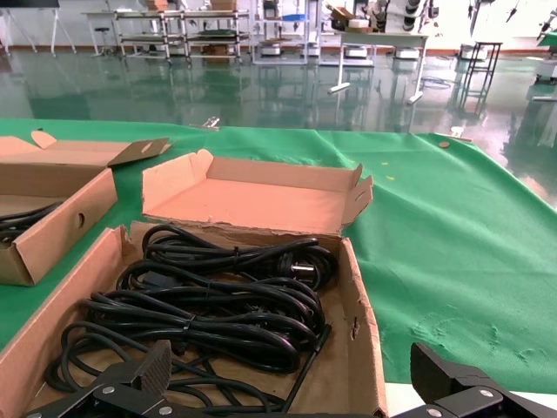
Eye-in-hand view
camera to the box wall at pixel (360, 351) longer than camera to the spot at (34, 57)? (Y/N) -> N
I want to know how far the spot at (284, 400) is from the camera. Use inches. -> It's roughly 9.4 in from the lens.
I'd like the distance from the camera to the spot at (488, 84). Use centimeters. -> Estimated at 342.9 cm.
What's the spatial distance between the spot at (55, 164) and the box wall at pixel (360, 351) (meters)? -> About 0.465 m apart.
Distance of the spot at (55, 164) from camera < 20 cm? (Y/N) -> N
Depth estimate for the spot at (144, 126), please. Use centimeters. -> The camera is 75.2 cm from the spot at (144, 126).
